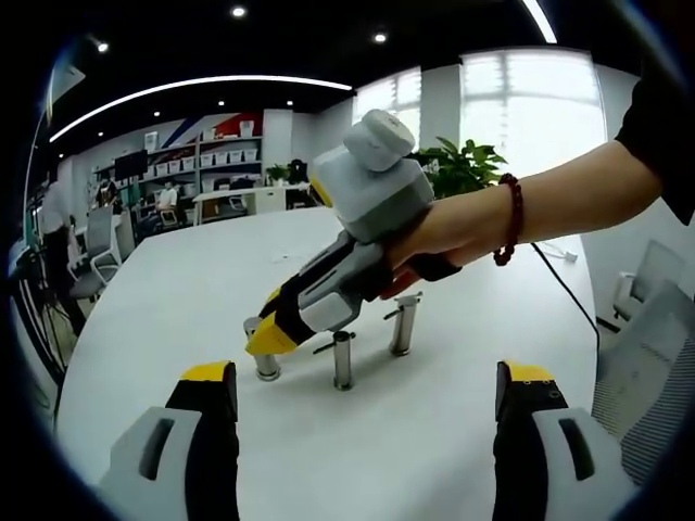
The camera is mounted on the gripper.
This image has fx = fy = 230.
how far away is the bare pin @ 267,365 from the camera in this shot 7.4 inches
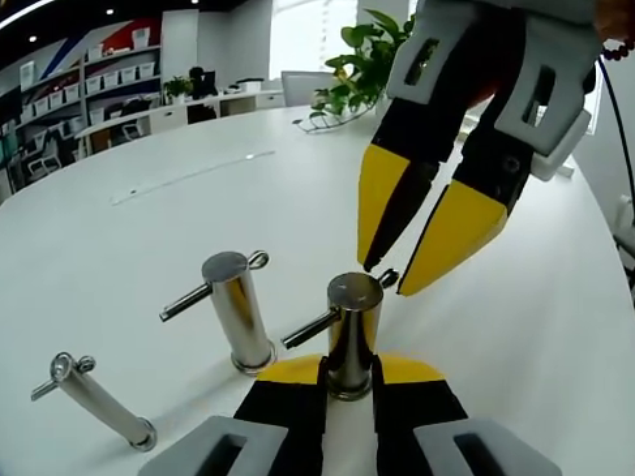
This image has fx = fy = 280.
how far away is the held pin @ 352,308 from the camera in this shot 3.5 inches
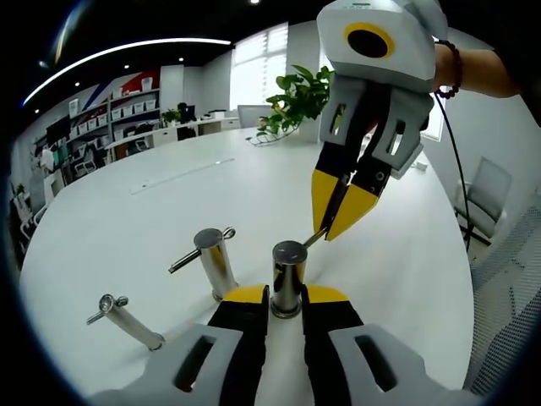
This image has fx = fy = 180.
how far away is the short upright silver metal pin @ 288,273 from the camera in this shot 3.6 inches
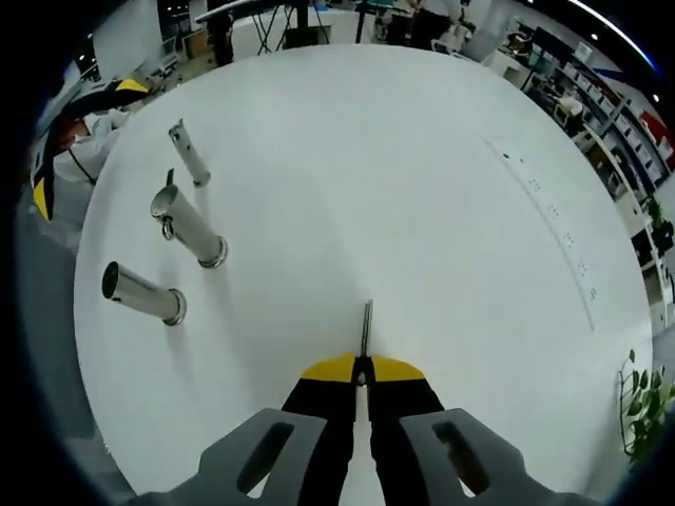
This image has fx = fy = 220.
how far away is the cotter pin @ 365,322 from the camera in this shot 5.1 inches
